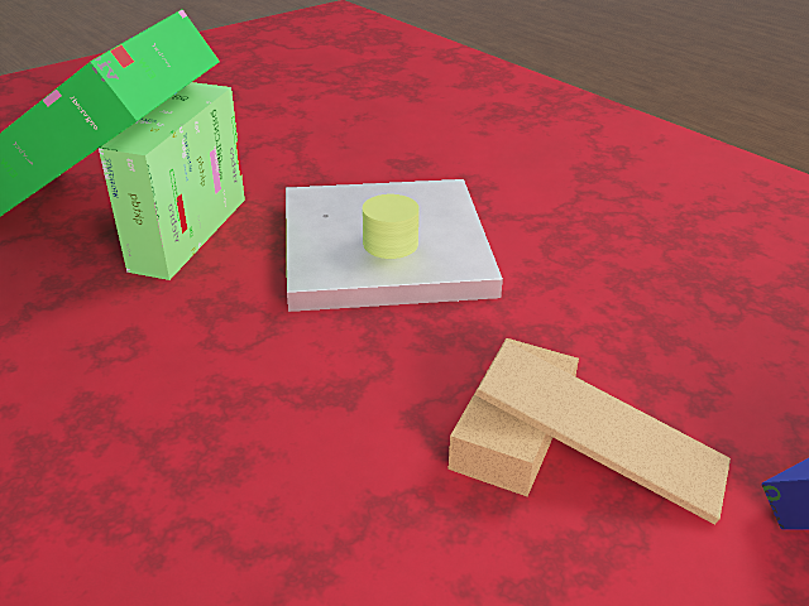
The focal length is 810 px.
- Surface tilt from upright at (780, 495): 0°
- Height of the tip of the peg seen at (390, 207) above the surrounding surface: 2.9 centimetres
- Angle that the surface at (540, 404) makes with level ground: 16°
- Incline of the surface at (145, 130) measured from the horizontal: 0°
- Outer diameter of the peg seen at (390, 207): 3.8 centimetres
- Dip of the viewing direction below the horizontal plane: 36°
